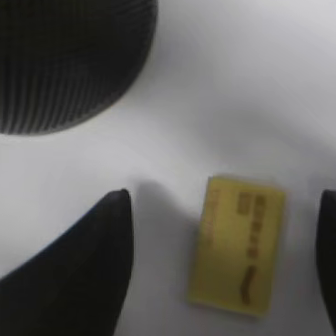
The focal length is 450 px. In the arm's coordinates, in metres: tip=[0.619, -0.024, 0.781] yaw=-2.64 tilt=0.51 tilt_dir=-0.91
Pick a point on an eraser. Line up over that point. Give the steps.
Eraser: pixel (238, 245)
Spot straight below the gripper: (221, 221)
Gap right in the picture ≈ 0.005 m
Gap up in the picture ≈ -0.006 m
Picture right, in the arm's axes = (cos(yaw), sin(yaw)) = (cos(-2.64), sin(-2.64)) = (-0.877, -0.481)
Picture up, in the arm's axes = (-sin(yaw), cos(yaw)) = (0.481, -0.877)
Move = gap right × picture right + gap up × picture up = 0.005 × (-0.877, -0.481) + (-0.006) × (0.481, -0.877) = (-0.007, 0.003) m
New position = tip + move = (0.619, -0.024) + (-0.007, 0.003) = (0.612, -0.021) m
Length of the move = √((-0.007)² + 0.003²) = 0.008 m
Lined up before the move (within 0.02 m)? 0.008 < 0.02, so yes
